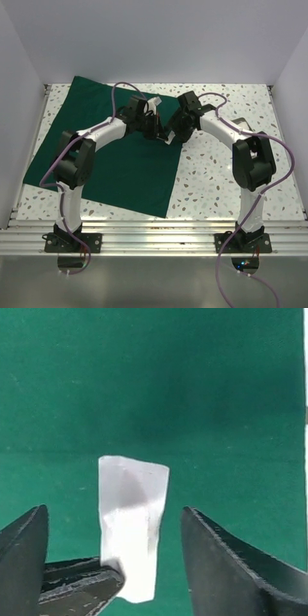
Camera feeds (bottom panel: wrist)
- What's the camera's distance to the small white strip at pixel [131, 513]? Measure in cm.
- Approximately 13.5 centimetres.
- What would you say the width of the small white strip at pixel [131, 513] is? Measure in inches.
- I'd put it at 0.9 inches.
